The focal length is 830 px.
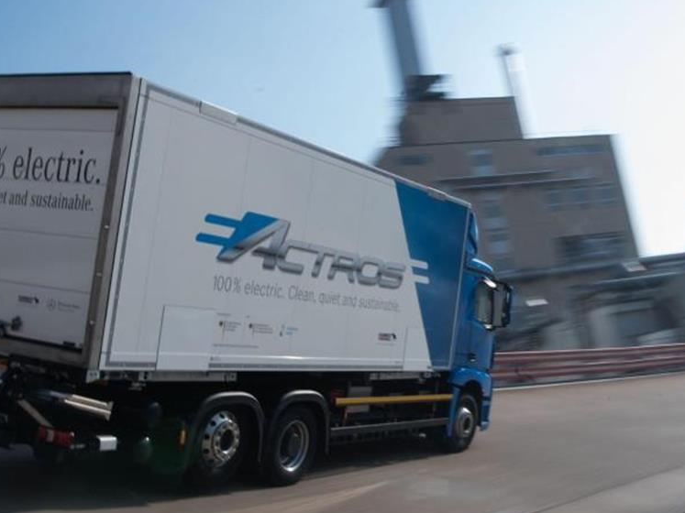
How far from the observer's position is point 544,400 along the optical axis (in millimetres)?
17023

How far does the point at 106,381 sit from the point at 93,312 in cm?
76

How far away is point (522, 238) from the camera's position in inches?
1808

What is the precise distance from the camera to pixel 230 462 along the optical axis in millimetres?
7833

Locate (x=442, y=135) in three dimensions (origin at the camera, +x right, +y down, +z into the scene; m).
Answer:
(6.10, -7.41, 50.41)

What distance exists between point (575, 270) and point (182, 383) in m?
37.7

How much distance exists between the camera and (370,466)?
995cm

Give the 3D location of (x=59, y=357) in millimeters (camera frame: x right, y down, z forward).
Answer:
(-2197, 787, 6662)

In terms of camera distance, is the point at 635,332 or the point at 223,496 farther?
the point at 635,332

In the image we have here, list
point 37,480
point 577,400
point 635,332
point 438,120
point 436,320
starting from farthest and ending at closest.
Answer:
1. point 438,120
2. point 635,332
3. point 577,400
4. point 436,320
5. point 37,480

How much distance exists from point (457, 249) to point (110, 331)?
18.6 ft

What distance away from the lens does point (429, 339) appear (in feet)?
35.3

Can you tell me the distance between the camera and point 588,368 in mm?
20581

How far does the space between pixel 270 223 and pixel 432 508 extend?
303 cm

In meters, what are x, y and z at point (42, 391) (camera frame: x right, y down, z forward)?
(-2.38, 1.08, 6.83)

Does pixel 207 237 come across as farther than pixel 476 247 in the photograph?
No

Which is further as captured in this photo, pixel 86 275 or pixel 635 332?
pixel 635 332

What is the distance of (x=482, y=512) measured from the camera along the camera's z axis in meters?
7.46

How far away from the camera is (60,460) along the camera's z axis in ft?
22.8

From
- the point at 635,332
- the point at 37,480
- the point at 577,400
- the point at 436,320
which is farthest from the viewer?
the point at 635,332

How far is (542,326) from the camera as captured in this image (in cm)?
3101

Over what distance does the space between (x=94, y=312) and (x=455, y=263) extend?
18.8ft

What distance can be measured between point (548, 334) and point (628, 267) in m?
4.79
